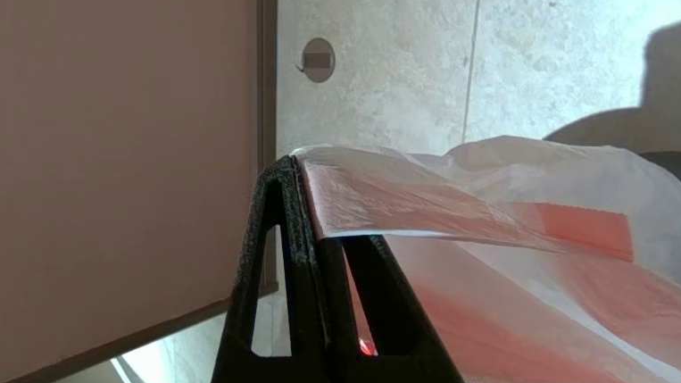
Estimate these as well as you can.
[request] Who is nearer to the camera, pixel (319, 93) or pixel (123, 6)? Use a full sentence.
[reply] In this photo, of pixel (319, 93) and pixel (123, 6), the one closer to the camera is pixel (123, 6).
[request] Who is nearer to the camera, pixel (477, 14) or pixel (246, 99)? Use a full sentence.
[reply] In this photo, of pixel (477, 14) and pixel (246, 99), the one closer to the camera is pixel (477, 14).
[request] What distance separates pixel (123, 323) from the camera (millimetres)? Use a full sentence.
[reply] Relative to the camera, pixel (123, 323) sits at a depth of 771 mm.
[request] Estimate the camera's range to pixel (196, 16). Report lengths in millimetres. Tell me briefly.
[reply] In camera coordinates, pixel (196, 16) has a depth of 752 mm.
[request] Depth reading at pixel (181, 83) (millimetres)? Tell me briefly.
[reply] The distance from the camera to pixel (181, 83) is 759 mm.
